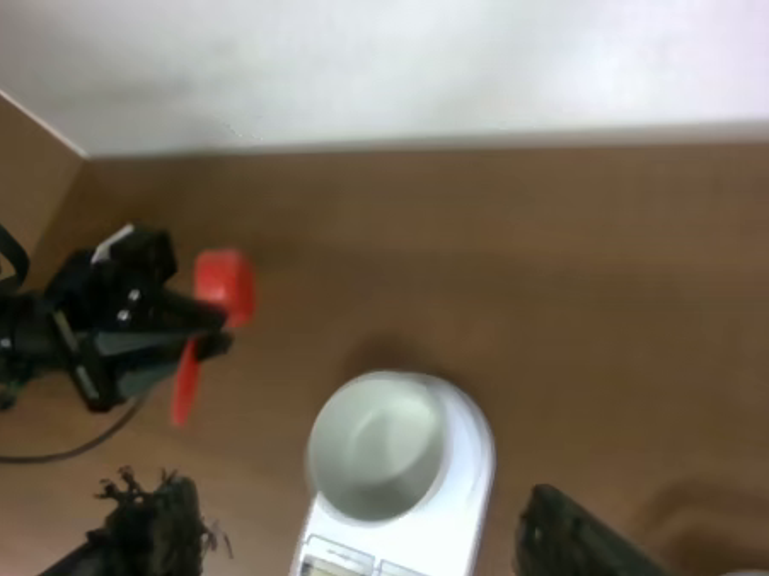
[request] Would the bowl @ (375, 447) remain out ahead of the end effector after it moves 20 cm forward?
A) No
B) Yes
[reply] B
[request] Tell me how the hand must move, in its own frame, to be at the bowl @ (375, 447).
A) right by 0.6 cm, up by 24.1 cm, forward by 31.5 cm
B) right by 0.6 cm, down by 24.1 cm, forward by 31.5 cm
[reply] B
